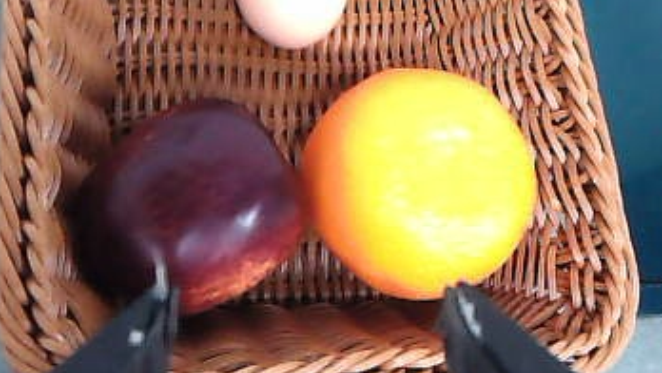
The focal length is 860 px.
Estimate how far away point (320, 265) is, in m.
0.312
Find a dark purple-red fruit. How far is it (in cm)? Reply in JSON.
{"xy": [194, 195], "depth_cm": 24.4}
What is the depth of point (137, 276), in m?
0.246
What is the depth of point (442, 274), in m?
0.268
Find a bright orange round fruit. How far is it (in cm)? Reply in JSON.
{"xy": [419, 172], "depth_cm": 26.5}
